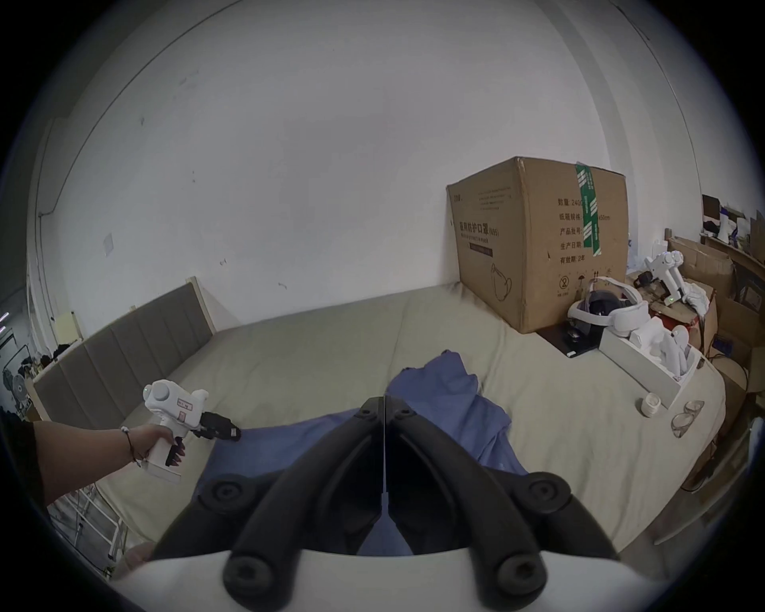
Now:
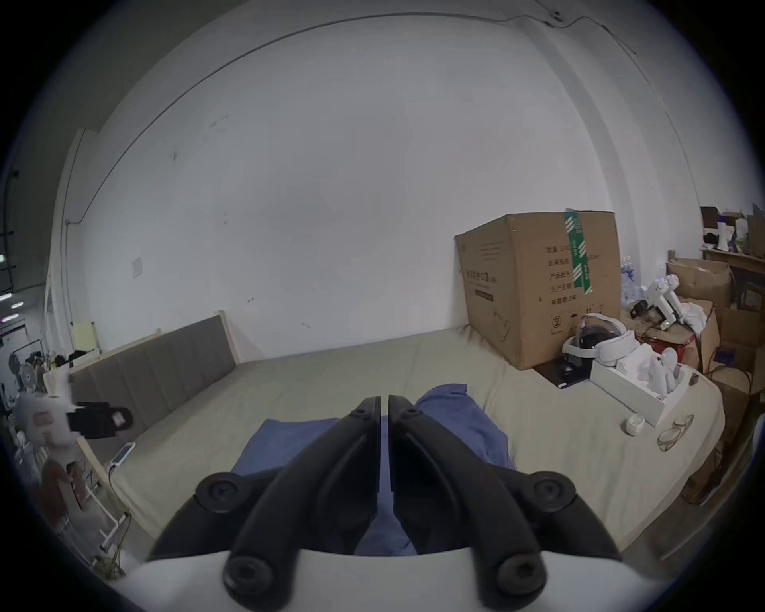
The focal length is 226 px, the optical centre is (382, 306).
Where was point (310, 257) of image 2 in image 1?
[285, 210]
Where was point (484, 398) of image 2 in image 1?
[486, 365]
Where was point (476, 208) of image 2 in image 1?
[471, 158]
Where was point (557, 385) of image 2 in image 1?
[565, 353]
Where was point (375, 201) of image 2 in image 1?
[358, 147]
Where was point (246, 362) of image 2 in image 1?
[222, 331]
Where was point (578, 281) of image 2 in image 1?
[588, 241]
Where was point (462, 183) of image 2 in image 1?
[456, 130]
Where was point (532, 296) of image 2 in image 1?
[540, 252]
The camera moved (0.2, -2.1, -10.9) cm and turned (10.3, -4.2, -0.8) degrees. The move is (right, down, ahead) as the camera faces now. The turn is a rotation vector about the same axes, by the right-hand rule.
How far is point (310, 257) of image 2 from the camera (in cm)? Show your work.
Match in image 1: (285, 210)
Lens distortion: too large to triangulate
Depth by eye: about 121.5 cm
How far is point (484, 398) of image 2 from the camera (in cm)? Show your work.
Match in image 1: (486, 365)
Lens distortion: too large to triangulate
Depth by eye: about 55.9 cm
